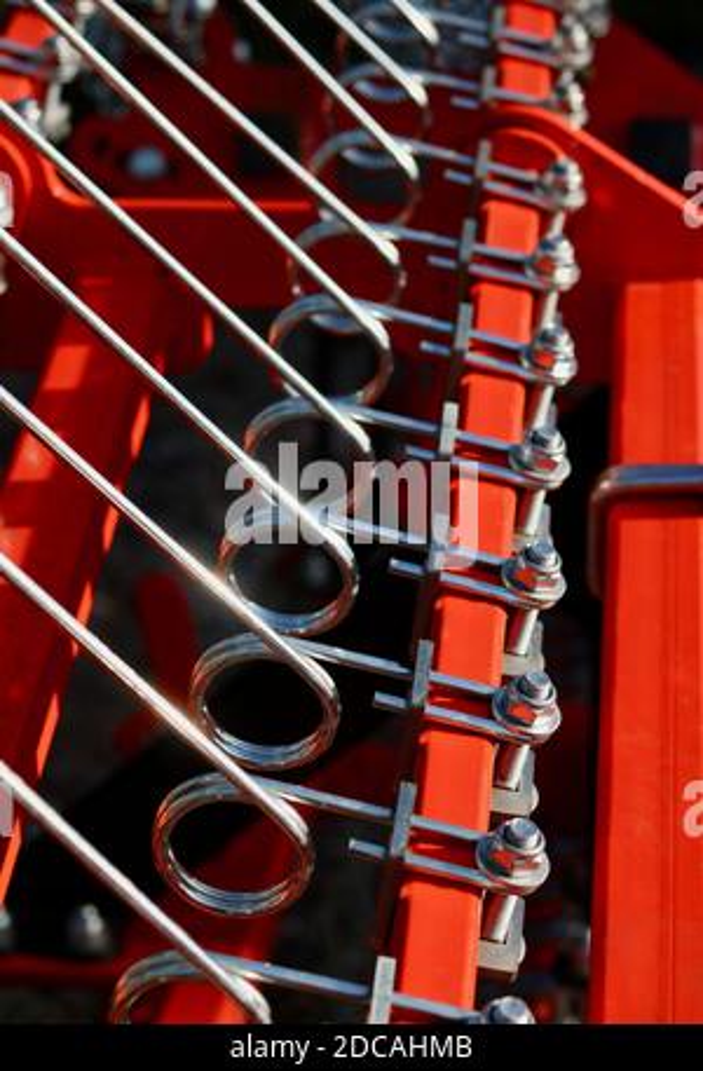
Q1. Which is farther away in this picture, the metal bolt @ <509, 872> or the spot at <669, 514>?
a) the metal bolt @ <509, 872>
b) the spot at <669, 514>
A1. b

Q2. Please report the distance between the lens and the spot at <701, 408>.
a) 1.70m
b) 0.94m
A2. a

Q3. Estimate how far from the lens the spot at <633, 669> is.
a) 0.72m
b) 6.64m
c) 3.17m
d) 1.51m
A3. d

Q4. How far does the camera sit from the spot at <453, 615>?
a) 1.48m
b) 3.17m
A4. a

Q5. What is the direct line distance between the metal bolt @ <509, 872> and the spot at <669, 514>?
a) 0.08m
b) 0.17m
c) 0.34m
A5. c

